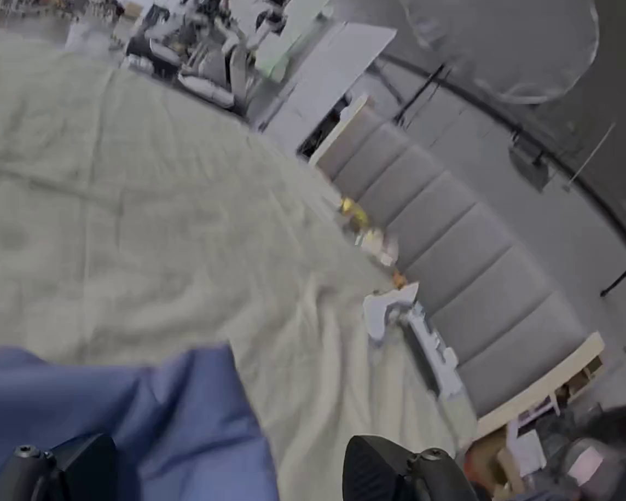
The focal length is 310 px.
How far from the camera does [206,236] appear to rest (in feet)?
1.16

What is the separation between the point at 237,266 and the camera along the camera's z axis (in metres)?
0.36

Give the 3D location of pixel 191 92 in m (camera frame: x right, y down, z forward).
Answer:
(-0.973, -1.441, 2.420)

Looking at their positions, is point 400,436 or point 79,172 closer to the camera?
point 79,172

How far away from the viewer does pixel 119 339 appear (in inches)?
6.97

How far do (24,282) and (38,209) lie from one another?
0.09m

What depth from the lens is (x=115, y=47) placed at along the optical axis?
3318mm

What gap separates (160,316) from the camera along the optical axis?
220mm

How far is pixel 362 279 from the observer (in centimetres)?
66.0

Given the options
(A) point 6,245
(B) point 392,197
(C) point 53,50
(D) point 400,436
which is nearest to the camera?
(A) point 6,245

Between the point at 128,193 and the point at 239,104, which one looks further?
the point at 239,104

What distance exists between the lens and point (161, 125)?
53.6cm

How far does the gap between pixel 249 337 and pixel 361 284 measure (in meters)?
0.39

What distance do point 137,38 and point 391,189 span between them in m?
3.69

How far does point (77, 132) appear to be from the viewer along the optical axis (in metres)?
0.31

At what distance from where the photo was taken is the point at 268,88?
3818 millimetres

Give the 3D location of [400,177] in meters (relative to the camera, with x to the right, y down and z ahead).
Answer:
(0.304, -0.250, 1.041)

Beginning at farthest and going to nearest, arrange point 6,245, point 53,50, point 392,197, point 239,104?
point 239,104 > point 392,197 > point 53,50 > point 6,245

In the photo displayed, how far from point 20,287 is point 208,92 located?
2824 mm

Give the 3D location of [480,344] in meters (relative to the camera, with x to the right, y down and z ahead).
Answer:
(0.461, 0.226, 0.755)

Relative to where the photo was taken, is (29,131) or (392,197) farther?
(392,197)

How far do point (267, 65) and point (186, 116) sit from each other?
3.29m

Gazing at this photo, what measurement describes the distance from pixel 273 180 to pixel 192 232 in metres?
0.41
